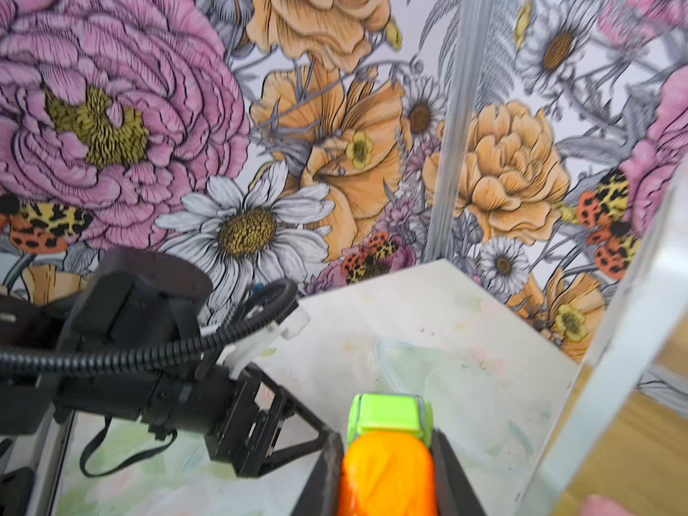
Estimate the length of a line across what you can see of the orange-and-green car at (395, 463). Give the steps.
Actual span ≈ 2.2 cm
Opposite edges: (342, 463), (433, 463)
Apparent span = 433 - 342 = 91 px
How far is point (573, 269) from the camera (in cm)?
53.7
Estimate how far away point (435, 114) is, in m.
0.646
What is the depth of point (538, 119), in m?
0.537
